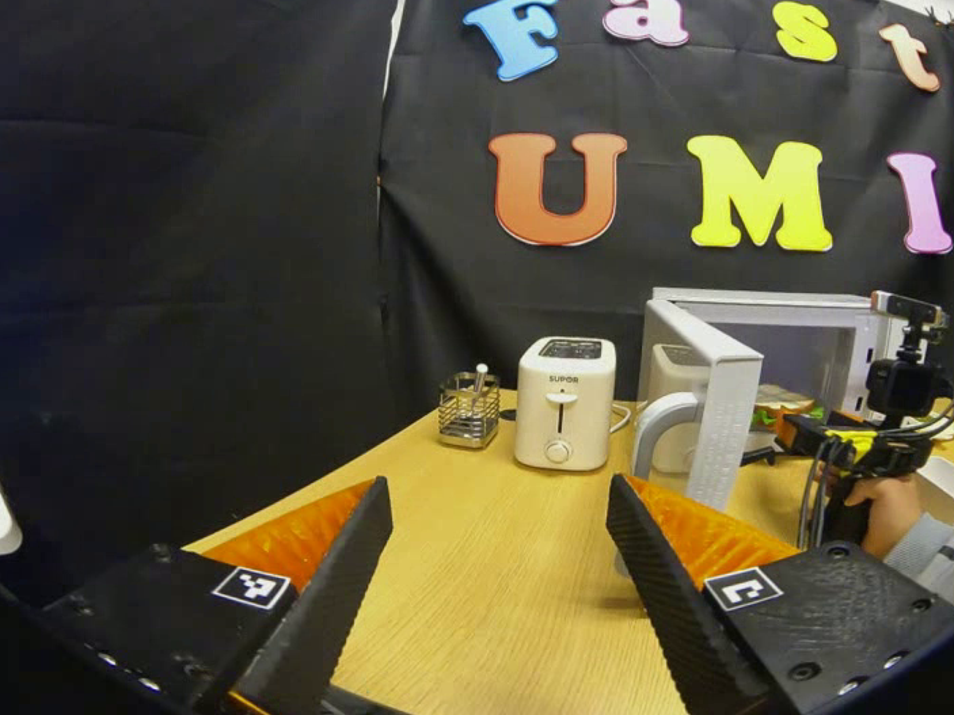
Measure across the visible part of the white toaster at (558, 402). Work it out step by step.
Real size ≈ 11.5 cm
Opposite edges: (517, 400), (610, 406)
Size in pixels = √((610 − 517)² + (406 − 400)²) = 93 px
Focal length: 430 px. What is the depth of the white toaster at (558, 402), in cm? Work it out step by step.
Distance from the camera = focal length × real size ÷ size in pixels = 430 × 11.5 ÷ 93 = 53.2 cm
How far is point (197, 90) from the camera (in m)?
0.586
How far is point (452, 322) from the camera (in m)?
1.026
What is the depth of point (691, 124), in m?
0.893
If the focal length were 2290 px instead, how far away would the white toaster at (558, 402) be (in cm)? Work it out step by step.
Distance from the camera = focal length × real size ÷ size in pixels = 2290 × 11.5 ÷ 93 = 283.2 cm
